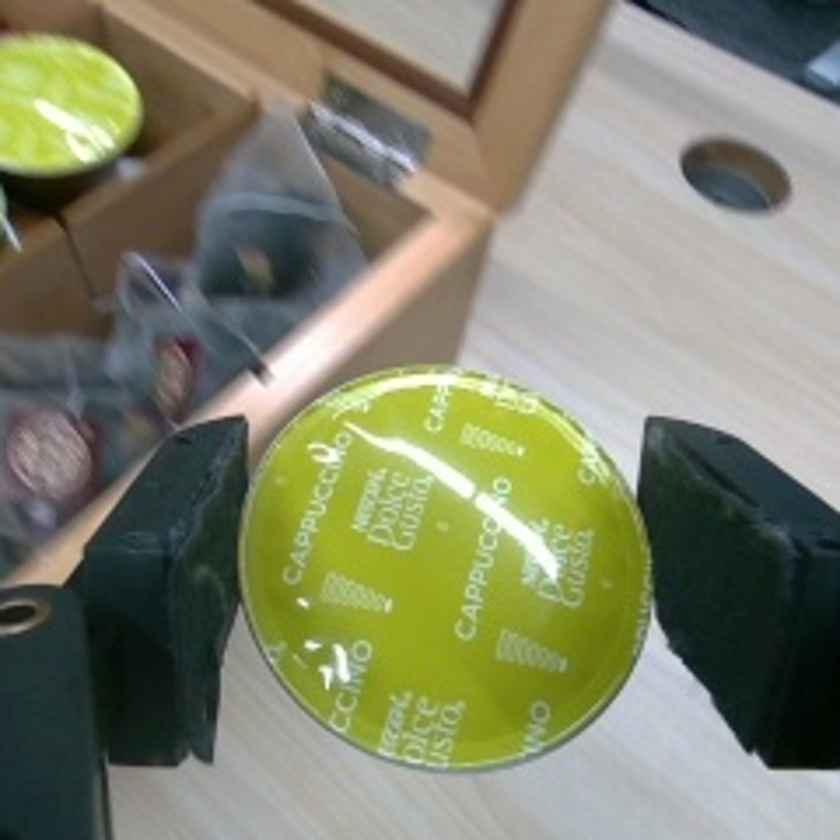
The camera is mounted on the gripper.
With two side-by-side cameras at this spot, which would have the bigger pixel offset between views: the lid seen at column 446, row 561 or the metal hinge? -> the lid
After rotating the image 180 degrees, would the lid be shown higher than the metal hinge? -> yes
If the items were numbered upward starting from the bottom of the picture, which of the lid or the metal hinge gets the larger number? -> the metal hinge
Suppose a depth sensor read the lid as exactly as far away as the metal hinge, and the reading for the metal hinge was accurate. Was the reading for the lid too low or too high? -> too high
